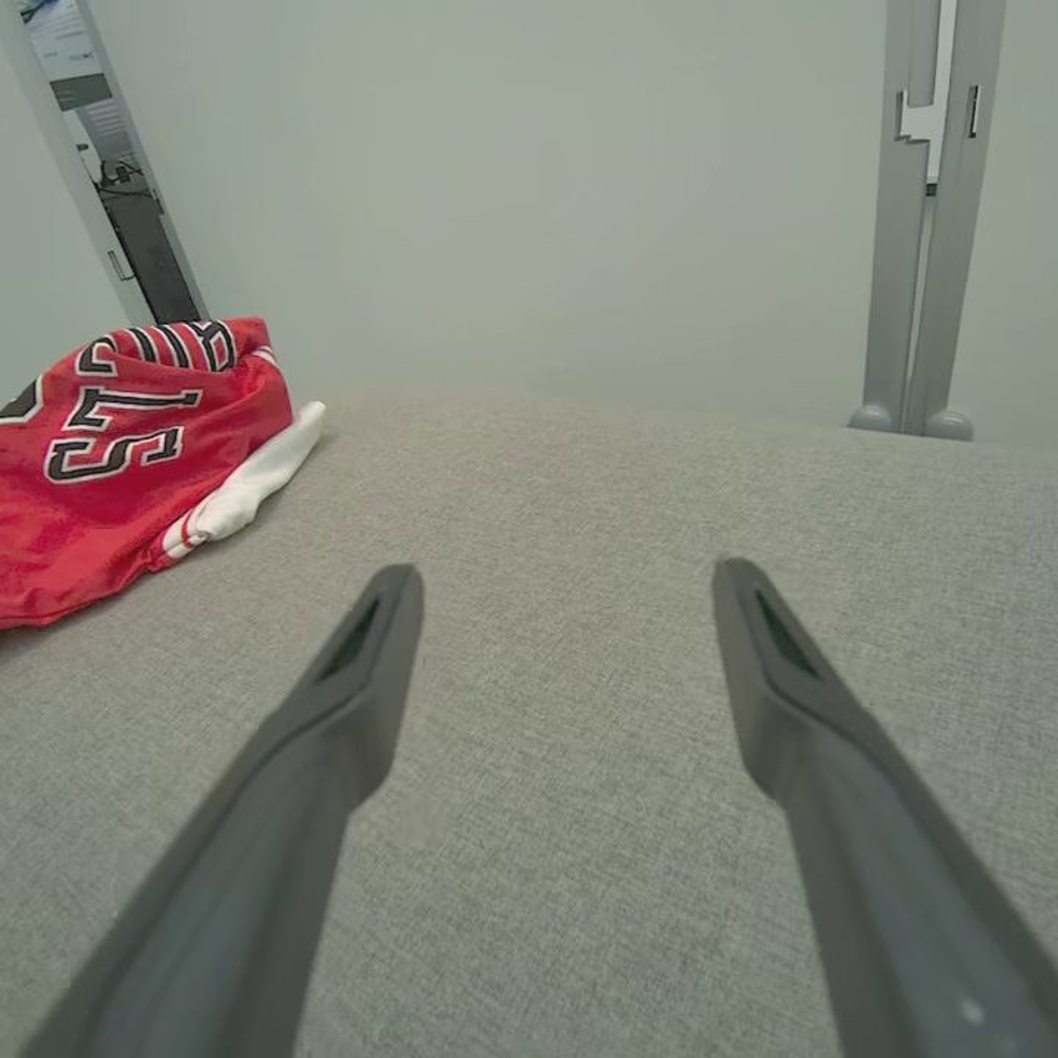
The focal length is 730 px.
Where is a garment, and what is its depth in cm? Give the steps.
Pixel: (71, 470)
Edge pixels: (24, 392), (126, 587)
Size in pixels = √((126 − 24)² + (587 − 392)²) = 220 px
Actual size ≈ 11.4 cm
Depth = focal length × actual size ÷ size in pixels = 730 × 11.4 ÷ 220 = 37.8 cm
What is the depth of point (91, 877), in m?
0.232
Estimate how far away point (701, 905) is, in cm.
18.4
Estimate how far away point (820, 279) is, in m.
0.655
